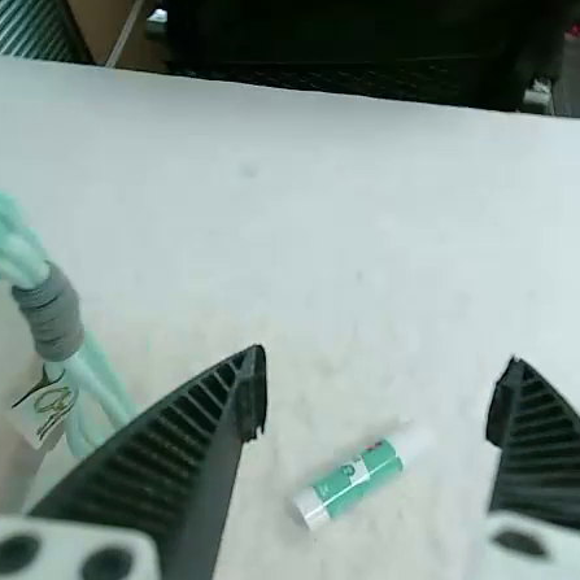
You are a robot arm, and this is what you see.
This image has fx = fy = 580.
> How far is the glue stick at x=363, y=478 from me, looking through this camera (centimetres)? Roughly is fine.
The glue stick at x=363, y=478 sits about 30 cm away.
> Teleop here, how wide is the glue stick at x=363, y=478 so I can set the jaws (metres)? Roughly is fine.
That'd be about 0.02 m.
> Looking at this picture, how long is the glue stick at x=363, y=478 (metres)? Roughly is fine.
0.08 m or so.
